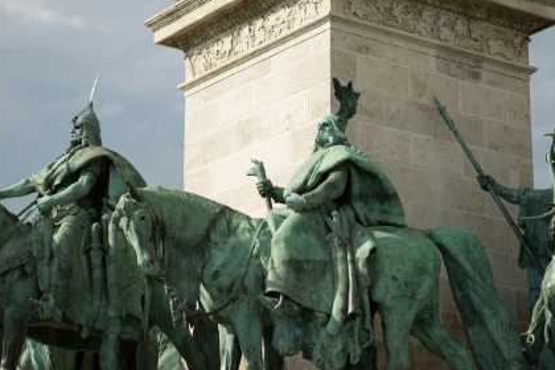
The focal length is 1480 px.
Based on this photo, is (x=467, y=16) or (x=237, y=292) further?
(x=467, y=16)

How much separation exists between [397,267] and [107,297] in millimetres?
3563

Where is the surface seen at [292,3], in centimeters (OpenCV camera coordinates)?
(19, -224, 1813)

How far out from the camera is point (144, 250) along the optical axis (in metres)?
14.5

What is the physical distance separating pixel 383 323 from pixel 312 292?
0.82m

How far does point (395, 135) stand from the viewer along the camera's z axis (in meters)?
17.5

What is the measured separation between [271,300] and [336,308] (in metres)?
0.66

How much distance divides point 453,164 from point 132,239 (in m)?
5.04

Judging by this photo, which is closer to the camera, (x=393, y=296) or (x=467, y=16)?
(x=393, y=296)

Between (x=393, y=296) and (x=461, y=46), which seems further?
(x=461, y=46)

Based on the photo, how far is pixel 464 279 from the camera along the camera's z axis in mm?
15454

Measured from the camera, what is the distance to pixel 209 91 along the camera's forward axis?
19431 mm

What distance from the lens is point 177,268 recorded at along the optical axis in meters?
14.9

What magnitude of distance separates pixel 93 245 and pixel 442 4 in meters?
5.44

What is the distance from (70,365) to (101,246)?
1811mm

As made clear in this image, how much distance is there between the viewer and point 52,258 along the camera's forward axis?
16279 millimetres

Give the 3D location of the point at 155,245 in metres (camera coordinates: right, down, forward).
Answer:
(-1.21, 0.59, 14.70)

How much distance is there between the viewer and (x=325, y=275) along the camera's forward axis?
14.5 m

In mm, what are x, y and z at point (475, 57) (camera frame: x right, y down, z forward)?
(2502, -1614, 18616)

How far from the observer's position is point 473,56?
61.0 ft

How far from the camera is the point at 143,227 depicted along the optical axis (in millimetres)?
14587
